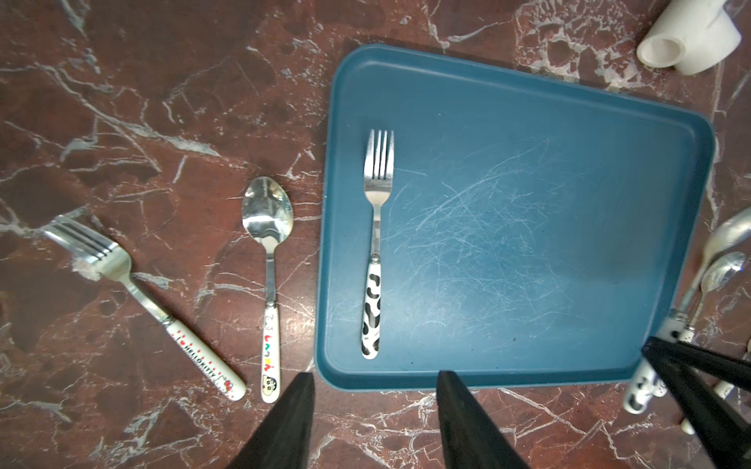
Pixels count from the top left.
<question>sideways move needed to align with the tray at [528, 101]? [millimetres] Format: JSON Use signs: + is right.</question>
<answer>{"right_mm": 135}</answer>
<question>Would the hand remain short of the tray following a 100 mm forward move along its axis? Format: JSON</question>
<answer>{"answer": true}</answer>
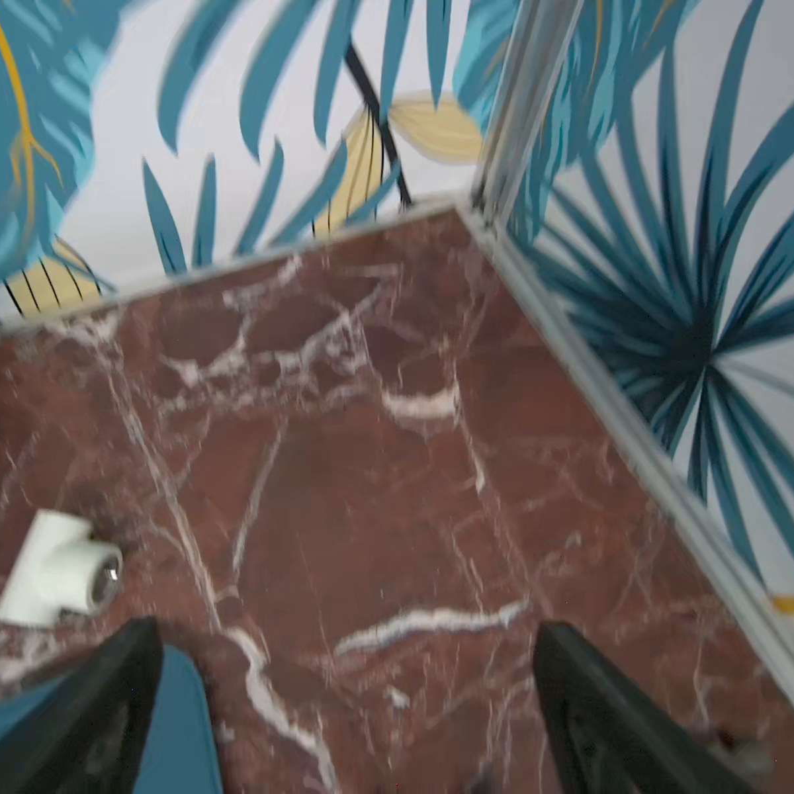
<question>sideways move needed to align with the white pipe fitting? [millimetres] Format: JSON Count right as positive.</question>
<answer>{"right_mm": -176}</answer>
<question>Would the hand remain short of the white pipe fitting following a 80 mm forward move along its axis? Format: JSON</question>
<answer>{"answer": true}</answer>
